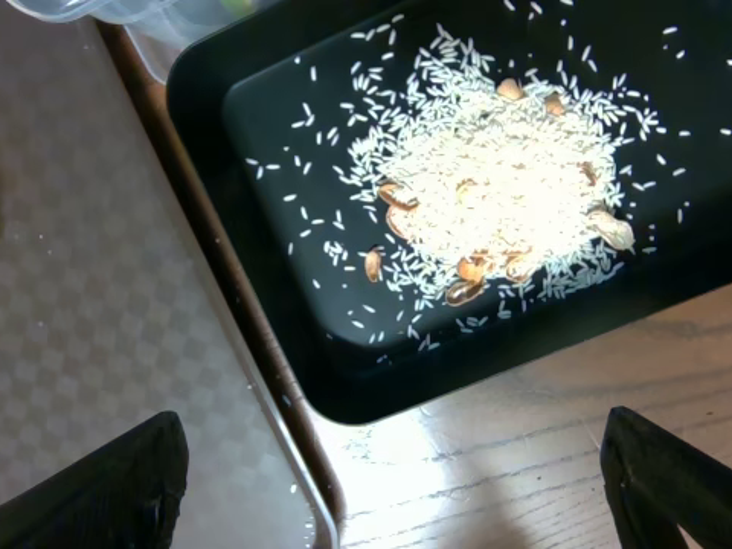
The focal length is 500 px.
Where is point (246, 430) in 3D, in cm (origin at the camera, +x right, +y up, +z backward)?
(-6.8, -8.9, -28.5)

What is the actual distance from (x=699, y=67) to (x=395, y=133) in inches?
5.89

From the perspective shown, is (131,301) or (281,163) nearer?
(281,163)

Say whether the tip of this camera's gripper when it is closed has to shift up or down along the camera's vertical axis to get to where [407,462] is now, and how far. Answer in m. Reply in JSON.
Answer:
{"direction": "down", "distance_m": 0.074}

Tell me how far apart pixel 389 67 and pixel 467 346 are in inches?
5.80

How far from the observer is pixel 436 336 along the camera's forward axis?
0.266m

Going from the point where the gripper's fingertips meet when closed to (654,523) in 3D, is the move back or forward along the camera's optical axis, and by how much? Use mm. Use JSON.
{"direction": "back", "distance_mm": 17}

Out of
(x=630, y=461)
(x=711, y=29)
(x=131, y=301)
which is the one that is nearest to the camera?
(x=630, y=461)

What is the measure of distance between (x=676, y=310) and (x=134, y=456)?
26.8cm

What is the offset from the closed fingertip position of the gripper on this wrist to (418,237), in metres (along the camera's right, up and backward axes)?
(0.024, 0.054, -0.160)

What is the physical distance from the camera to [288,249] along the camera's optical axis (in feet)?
0.865

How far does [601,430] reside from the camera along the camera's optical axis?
10.69 inches

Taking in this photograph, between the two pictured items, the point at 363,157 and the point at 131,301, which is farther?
the point at 131,301

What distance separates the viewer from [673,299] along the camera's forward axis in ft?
0.724

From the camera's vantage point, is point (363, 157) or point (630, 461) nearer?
point (630, 461)

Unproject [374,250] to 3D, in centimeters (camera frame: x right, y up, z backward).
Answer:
(0.5, 1.2, -25.9)

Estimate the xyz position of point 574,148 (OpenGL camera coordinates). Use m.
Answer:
(0.103, 0.062, -0.240)

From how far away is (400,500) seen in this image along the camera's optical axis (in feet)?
0.951

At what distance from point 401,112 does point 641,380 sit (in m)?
0.193

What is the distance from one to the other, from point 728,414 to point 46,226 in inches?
15.22

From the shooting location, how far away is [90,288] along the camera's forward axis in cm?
27.7

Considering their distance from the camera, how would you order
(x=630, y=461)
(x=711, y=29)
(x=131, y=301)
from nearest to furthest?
(x=630, y=461) < (x=711, y=29) < (x=131, y=301)

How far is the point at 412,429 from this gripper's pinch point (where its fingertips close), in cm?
19.5

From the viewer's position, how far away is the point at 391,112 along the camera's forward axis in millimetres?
246

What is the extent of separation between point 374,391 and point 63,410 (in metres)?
0.183

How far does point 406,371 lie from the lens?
0.265m

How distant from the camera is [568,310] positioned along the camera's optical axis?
25.2 cm
